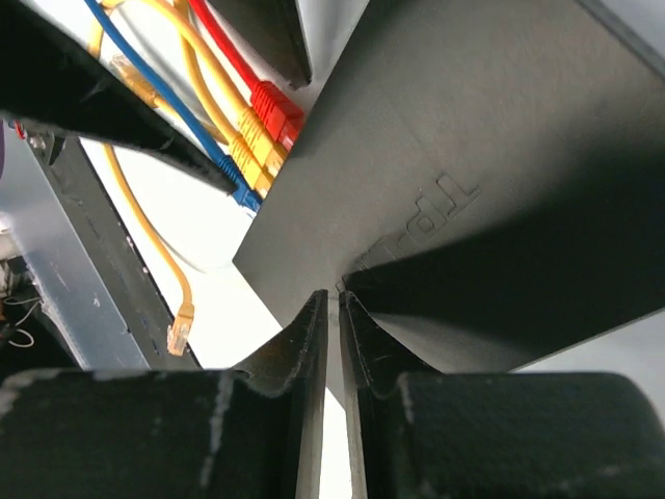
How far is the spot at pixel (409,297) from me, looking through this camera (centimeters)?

13.4cm, roughly.

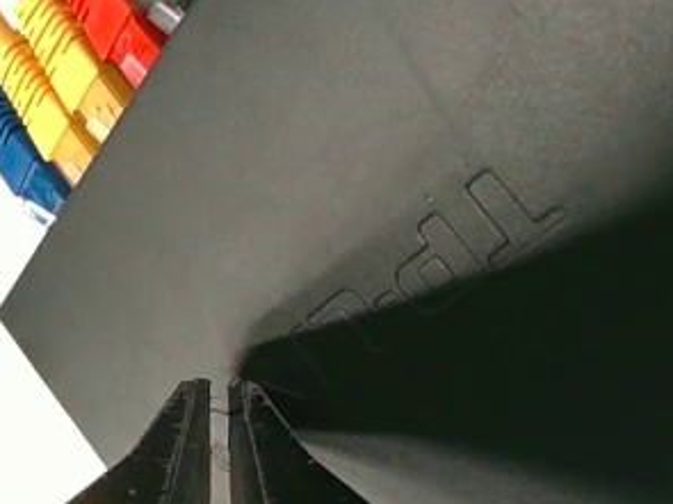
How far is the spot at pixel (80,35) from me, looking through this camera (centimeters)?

16.3cm, roughly.

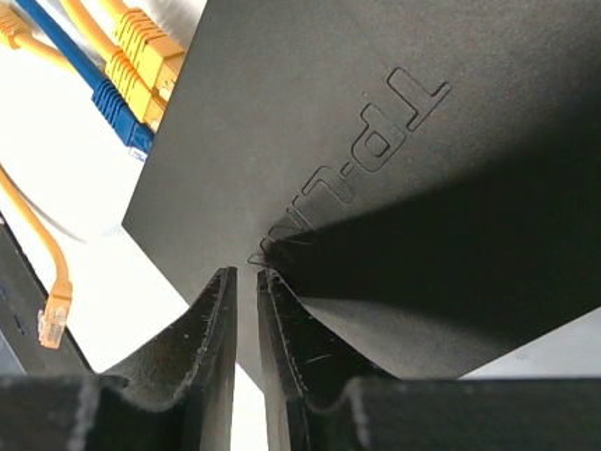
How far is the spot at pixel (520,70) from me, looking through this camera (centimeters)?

9.4cm, roughly.

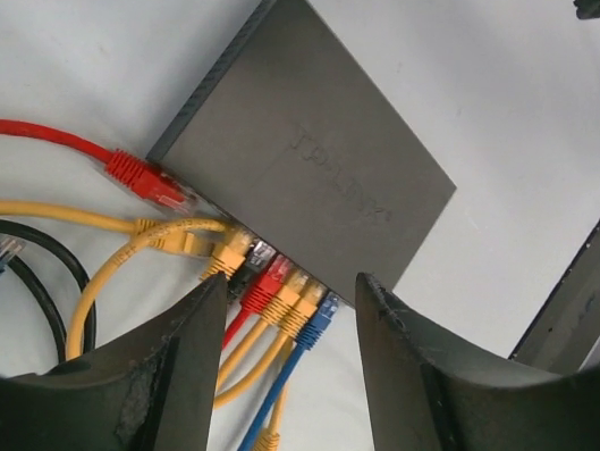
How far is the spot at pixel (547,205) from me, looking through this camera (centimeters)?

40.5cm, roughly.

